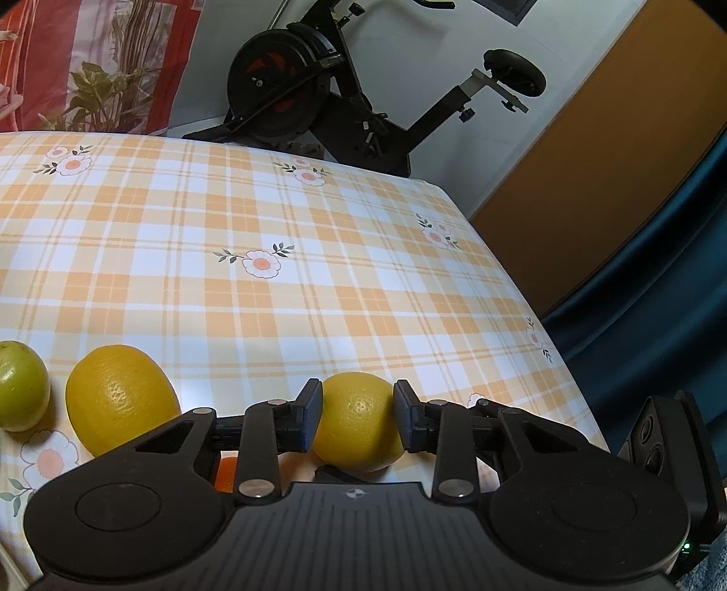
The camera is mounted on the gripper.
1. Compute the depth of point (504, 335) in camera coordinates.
That's 35.4cm.
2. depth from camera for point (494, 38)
I'd estimate 87.2cm.
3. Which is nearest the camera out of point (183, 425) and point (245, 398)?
That would be point (183, 425).
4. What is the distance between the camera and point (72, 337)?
It's 15.2cm away.
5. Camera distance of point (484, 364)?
Estimated at 30.7cm.
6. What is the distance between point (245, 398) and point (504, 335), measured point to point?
Straight line: 28.5cm.
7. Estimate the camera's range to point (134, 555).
About 3.5cm from the camera.
